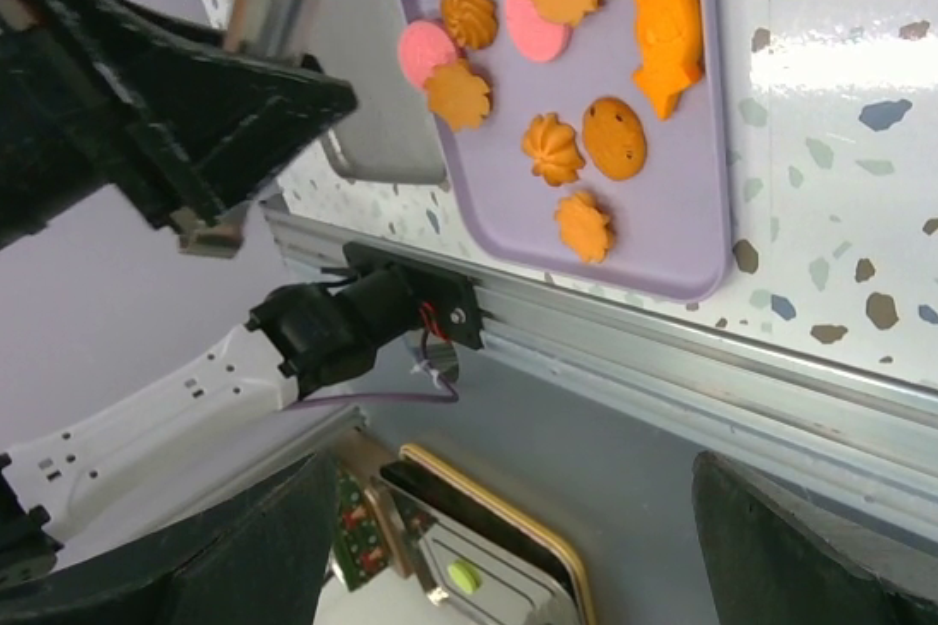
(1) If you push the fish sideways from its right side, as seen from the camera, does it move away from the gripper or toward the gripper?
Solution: Toward the gripper.
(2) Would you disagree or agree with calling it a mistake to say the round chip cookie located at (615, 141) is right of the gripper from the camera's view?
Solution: Disagree.
